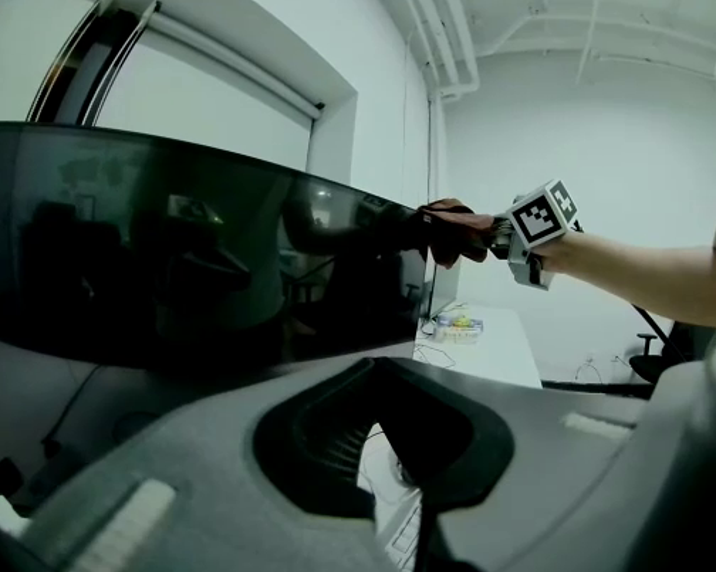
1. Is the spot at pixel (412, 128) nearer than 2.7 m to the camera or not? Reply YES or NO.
YES
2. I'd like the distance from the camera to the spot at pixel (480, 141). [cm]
150.1 cm
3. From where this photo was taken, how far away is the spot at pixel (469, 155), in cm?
157.4 cm
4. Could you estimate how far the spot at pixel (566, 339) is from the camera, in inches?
52.6 in
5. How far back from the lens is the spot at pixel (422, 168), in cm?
140.9 cm
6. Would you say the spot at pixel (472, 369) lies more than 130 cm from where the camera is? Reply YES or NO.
NO
